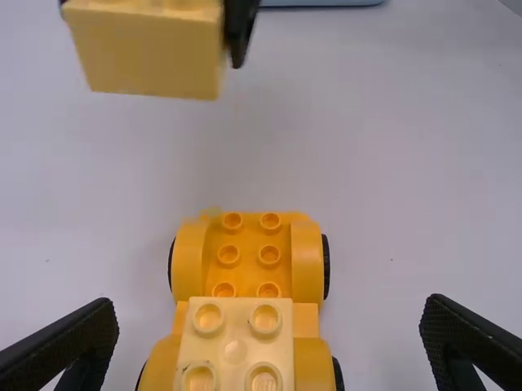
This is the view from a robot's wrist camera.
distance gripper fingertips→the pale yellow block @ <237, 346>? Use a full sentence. The straight-line distance between the gripper tips and the pale yellow block @ <237, 346> is 1.3 centimetres.
